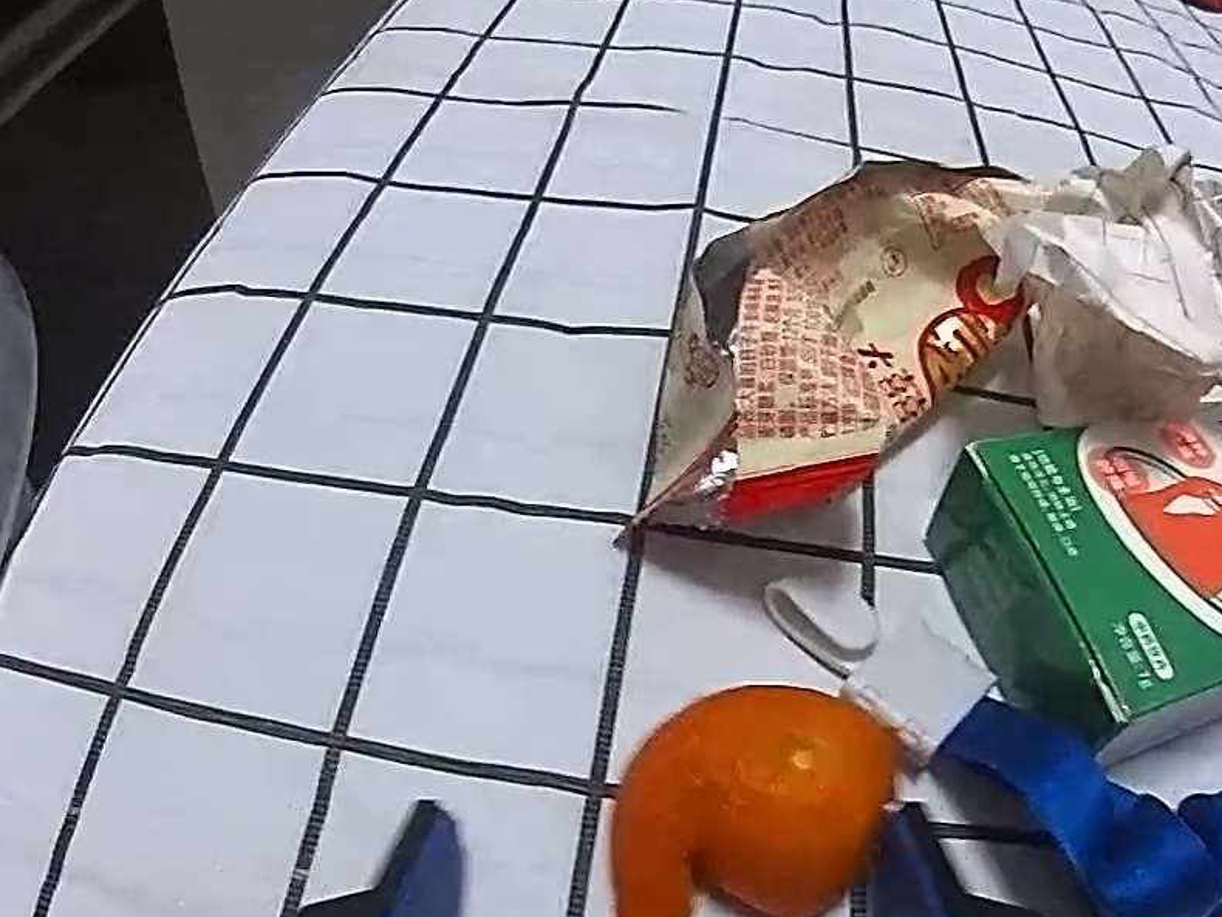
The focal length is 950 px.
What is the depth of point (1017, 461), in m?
0.136
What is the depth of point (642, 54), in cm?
25.6
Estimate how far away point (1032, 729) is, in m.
0.124
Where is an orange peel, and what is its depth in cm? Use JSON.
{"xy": [744, 823], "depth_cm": 11.1}
